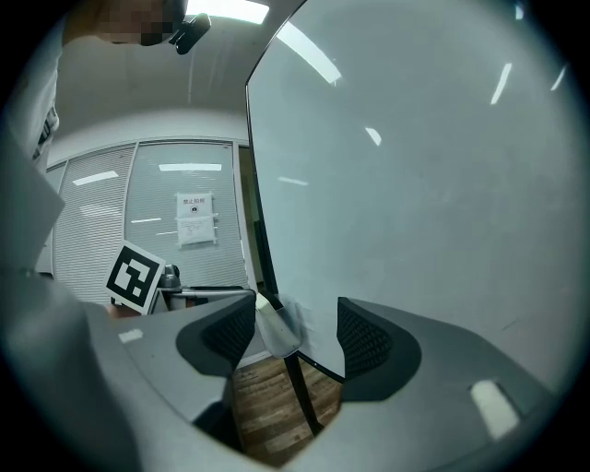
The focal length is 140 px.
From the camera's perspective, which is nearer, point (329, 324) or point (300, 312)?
point (329, 324)

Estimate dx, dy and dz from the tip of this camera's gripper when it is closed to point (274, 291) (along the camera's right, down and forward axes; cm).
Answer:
(-4.1, 7.9, 19.5)

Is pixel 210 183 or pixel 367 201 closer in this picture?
pixel 367 201

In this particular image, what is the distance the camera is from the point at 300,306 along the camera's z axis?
23.5 cm

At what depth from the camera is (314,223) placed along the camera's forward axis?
7.45 inches

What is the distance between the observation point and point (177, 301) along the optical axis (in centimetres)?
12.5

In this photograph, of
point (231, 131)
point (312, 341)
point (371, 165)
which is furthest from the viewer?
point (231, 131)

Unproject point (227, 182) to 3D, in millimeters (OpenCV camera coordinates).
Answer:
(-679, -508, 1267)

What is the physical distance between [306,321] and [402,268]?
18.8cm

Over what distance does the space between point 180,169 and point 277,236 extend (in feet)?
4.713

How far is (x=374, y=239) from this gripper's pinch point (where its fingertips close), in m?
0.100

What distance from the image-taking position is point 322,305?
19.2cm

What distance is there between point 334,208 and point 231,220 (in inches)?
49.63

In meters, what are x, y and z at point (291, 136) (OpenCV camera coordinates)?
(-0.006, -0.161, 0.204)

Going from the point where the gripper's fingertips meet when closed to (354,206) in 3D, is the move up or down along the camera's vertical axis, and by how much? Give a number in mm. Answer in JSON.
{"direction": "up", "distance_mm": 82}

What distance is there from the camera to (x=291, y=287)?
25.1 cm

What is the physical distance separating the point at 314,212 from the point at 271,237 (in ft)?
0.441

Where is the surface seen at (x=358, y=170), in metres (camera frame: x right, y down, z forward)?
(0.065, -0.066, 0.130)

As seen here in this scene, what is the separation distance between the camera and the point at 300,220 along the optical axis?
21.3 cm

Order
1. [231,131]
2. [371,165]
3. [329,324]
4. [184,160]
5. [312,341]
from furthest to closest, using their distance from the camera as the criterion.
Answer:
1. [231,131]
2. [184,160]
3. [312,341]
4. [329,324]
5. [371,165]

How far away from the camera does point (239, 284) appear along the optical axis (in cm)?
117.8

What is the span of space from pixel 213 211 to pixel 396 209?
1.356 m

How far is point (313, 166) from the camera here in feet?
0.581

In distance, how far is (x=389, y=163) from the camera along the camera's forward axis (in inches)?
4.09

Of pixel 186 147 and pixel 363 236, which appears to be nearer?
pixel 363 236

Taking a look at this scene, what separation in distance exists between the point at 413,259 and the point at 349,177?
10.2 cm

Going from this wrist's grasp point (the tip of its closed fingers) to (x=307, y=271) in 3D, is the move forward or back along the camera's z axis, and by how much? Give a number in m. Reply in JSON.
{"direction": "forward", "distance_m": 0.105}
